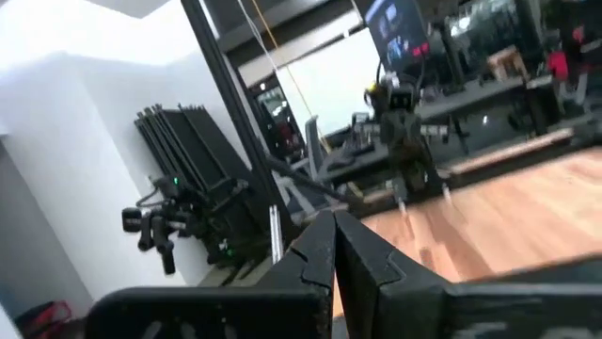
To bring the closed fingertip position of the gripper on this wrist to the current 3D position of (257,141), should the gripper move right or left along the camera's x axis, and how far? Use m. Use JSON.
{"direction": "left", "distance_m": 0.143}

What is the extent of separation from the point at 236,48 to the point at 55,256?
3056 mm

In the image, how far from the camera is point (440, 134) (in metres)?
0.592

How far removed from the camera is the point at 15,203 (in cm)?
304.7

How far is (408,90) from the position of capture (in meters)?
0.592

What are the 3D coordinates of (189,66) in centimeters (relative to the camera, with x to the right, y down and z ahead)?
(-147.3, -129.5, 381.3)

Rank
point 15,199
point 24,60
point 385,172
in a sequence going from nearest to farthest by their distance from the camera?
point 385,172 < point 24,60 < point 15,199

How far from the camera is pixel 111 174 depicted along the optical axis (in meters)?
2.853

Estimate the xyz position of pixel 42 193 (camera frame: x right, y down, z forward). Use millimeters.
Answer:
(-2612, 234, 2986)

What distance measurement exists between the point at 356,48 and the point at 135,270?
3.254 meters

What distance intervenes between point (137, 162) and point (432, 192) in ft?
9.556

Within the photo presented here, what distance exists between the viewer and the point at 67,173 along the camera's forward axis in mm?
2905

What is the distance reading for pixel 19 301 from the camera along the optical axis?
3291mm

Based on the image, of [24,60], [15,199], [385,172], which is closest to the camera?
[385,172]

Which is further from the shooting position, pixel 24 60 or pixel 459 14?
pixel 459 14

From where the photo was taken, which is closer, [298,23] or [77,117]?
[77,117]

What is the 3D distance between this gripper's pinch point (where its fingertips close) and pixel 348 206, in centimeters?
71.9

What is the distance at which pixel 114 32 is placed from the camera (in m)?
3.075

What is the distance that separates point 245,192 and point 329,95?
2497mm

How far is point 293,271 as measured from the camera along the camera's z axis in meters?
0.063

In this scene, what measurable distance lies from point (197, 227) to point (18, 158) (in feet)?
10.628

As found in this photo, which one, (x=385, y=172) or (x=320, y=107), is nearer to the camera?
(x=385, y=172)

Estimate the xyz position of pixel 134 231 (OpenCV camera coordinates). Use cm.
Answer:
(-44.4, 15.7, 77.8)

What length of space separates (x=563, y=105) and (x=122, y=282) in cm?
476.7

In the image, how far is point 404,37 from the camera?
1199 mm

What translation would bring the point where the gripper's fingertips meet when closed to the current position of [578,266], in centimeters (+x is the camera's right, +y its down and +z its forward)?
(29.6, 9.0, 23.3)

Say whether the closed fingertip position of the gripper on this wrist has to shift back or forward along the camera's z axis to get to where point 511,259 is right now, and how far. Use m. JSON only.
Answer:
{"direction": "forward", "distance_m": 0.316}
